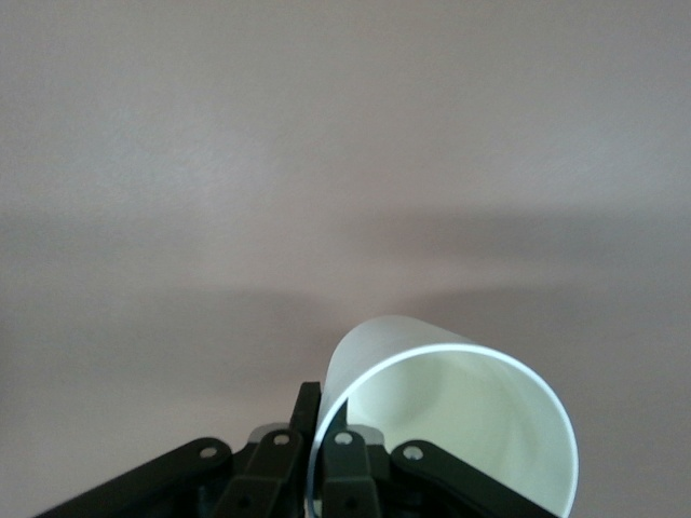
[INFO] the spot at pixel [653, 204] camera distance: 268 millimetres
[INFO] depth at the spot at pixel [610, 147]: 263 millimetres
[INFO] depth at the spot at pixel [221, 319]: 281 millimetres
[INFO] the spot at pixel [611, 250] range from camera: 273 millimetres
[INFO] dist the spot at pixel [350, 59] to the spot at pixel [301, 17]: 38 millimetres
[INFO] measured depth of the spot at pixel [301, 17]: 251 millimetres
